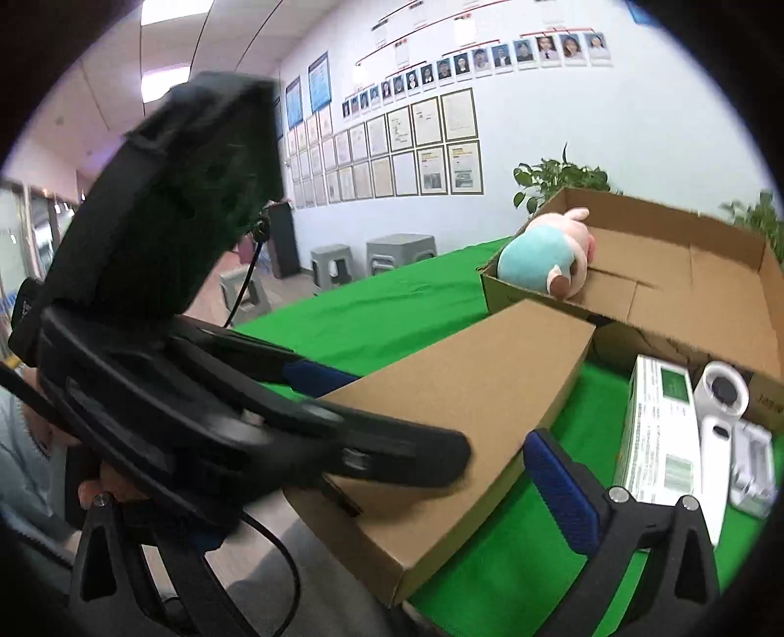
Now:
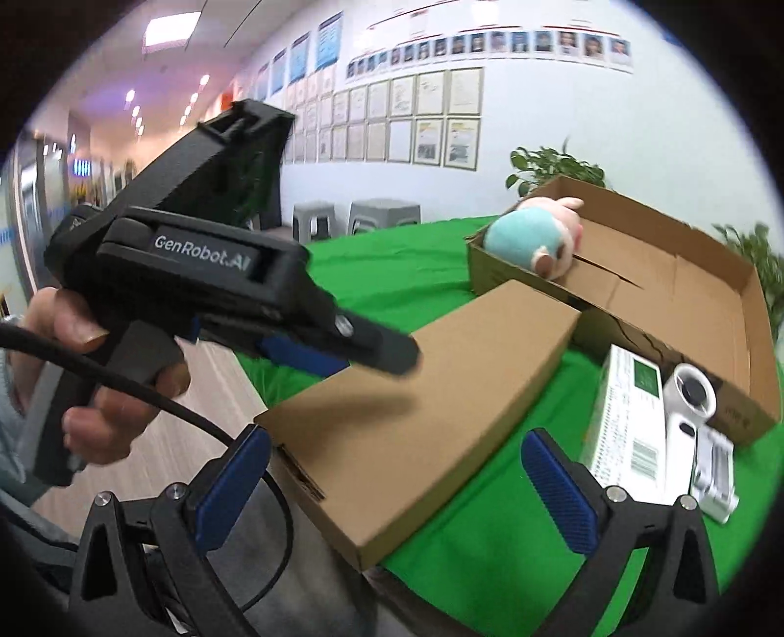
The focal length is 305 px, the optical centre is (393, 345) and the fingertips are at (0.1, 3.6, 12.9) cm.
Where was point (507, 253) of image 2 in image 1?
[521, 278]
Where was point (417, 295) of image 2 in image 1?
[441, 333]
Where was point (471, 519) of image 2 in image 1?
[504, 551]
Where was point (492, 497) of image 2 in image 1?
[523, 532]
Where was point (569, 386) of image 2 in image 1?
[598, 408]
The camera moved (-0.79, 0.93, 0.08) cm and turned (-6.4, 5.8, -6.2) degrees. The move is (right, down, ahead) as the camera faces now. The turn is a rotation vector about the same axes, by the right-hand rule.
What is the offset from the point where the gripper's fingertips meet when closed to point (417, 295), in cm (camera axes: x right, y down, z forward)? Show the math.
Same point in image 1: (441, 333)
Lens distortion: small
Corrected for the turn = (441, 333) rotated by (6.4, -5.8, 6.2) degrees = (413, 303)
Shift in y = 303 - 295 = 8 px, too small to triangulate
Estimated depth ≈ 34.3 cm
Right of the camera = (x - centre x) × depth / focal length = (417 - 393) × 34.3 / 305 = 2.7 cm
Down from the camera = (y - centre y) × depth / focal length = (295 - 345) × 34.3 / 305 = -5.6 cm
Offset = (right, down, depth) - fingertips = (2.7, -5.6, 34.3) - (0.1, 3.6, 12.9) = (2.6, -9.2, 21.4) cm
Between the fingers? no
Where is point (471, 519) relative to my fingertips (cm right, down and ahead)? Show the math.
Same point in image 1: (504, 551)
Lens distortion: too large to triangulate
Estimated depth ≈ 15.0 cm
Right of the camera ≈ 4.5 cm
Down from the camera ≈ 9.9 cm
Offset = (right, down, depth) - fingertips = (4.5, 9.9, 15.0) - (0.1, 3.6, 12.9) = (4.4, 6.3, 2.1) cm
Between the fingers? no
